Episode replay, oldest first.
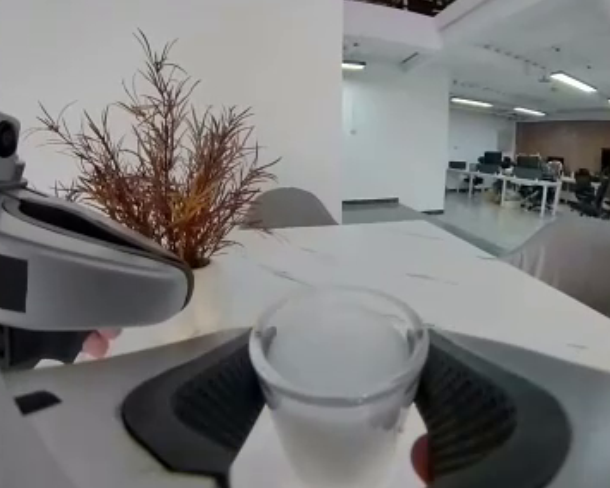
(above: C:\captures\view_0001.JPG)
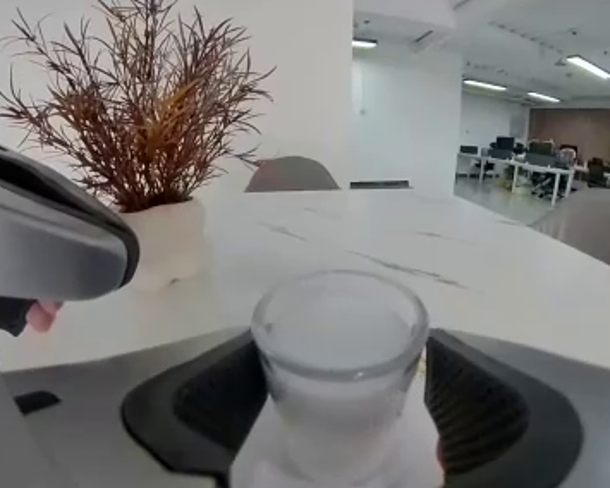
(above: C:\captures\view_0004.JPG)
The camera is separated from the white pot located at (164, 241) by 23cm.
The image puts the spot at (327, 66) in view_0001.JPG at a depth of 125cm.
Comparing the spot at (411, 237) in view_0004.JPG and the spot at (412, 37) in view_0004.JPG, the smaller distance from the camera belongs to the spot at (411, 237) in view_0004.JPG.
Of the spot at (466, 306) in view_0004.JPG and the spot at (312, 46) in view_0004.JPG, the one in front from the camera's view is the spot at (466, 306) in view_0004.JPG.
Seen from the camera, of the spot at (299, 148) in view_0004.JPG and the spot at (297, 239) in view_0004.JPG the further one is the spot at (299, 148) in view_0004.JPG.
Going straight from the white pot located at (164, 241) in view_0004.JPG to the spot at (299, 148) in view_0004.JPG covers 106cm.
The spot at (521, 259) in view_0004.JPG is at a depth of 27cm.
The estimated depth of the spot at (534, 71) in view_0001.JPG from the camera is 268cm.
